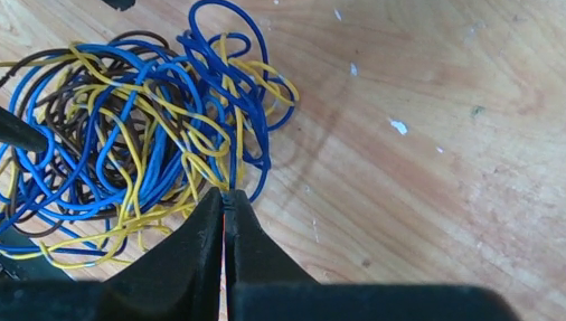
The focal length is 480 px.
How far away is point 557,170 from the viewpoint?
160 mm

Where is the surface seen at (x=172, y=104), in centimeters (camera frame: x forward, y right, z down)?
(16.3, -3.8, -1.9)

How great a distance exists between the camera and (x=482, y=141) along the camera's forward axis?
166mm

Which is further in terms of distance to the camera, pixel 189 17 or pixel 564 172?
pixel 189 17

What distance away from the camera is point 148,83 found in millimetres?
160

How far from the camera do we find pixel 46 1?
217 millimetres

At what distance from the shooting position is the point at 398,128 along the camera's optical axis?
0.173 meters

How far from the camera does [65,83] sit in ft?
0.544

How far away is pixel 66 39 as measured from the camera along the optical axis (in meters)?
0.215

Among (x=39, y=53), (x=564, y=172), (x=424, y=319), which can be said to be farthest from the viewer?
(x=39, y=53)

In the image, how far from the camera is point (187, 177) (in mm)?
173

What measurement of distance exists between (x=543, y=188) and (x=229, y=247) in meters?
0.114

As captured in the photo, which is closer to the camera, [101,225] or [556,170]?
[556,170]

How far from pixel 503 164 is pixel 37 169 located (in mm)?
163

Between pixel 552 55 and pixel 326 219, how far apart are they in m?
0.093

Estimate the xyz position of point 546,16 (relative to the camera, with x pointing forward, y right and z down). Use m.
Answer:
(0.158, 0.084, -0.047)

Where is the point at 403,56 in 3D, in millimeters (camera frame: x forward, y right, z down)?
(172, 42, -37)

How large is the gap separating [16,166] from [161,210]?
0.198ft

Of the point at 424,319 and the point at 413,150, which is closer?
the point at 424,319

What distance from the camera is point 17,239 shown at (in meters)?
0.232

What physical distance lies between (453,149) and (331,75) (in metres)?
0.050

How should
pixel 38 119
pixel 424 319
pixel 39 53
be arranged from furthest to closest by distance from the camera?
pixel 39 53 > pixel 38 119 > pixel 424 319
